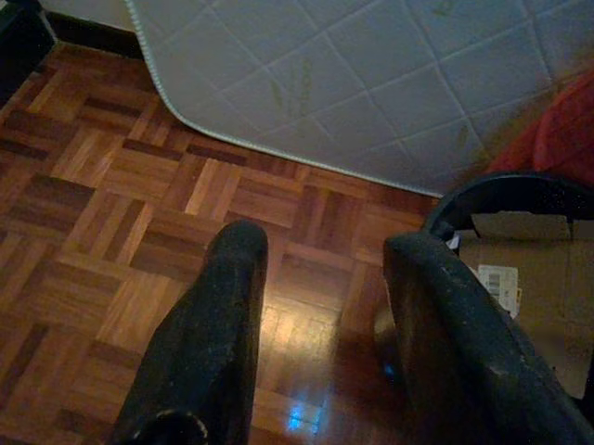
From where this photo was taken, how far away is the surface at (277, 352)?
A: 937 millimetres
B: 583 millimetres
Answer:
B: 583 millimetres
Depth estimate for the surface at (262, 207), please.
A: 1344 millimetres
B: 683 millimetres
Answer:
B: 683 millimetres
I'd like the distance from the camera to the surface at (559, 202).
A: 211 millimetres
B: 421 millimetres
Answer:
B: 421 millimetres
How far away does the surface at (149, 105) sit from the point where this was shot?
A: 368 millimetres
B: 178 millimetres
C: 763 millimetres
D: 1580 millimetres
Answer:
C: 763 millimetres
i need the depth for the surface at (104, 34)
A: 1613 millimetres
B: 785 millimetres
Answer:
B: 785 millimetres
